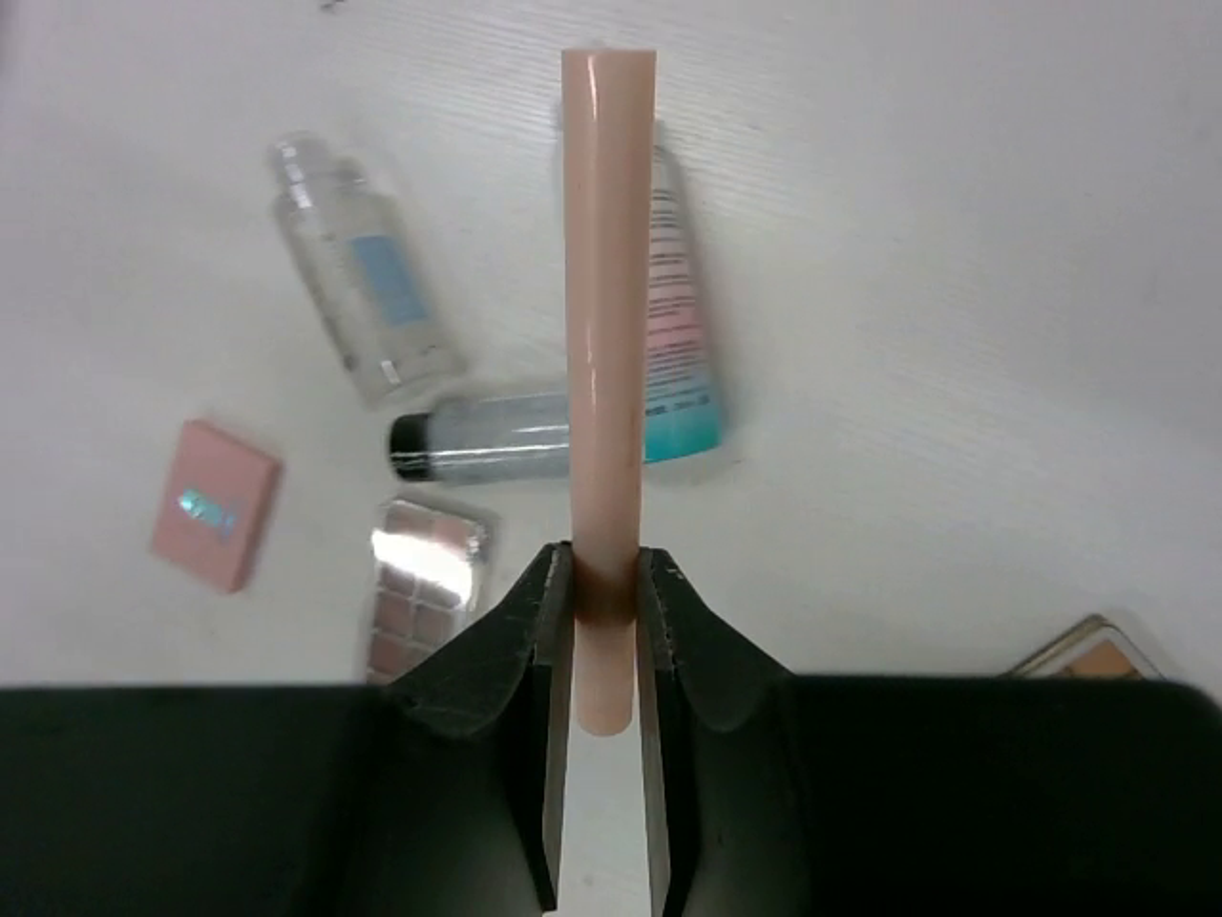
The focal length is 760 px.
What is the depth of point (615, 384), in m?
0.12
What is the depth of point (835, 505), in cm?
29.6
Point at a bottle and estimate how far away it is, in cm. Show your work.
Pixel: (337, 224)
Edges: (300, 134), (415, 394)
Size in pixels = sqrt((415 - 300)**2 + (394 - 134)**2) = 284 px
Physical size ~ 11.8 cm
Distance = focal length * physical size / size in pixels = 760 * 11.8 / 284 = 31.6 cm
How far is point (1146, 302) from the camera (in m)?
0.26
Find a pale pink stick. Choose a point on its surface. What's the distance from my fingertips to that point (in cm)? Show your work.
Where the fingertips would meet: pixel (604, 560), depth ~ 14.9 cm
Pale pink stick: pixel (608, 85), depth ~ 9.7 cm
Ahead = object depth - fingertip depth = 9.7 - 14.9 = -5.2 cm
Right of the fingertips ~ 0.0 cm
Down from the fingertips ~ -6.9 cm
Total distance = sqrt(ahead**2 + right**2 + down**2) = sqrt((-5.2)**2 + 0.0**2 + (-6.9)**2) = 8.6 cm
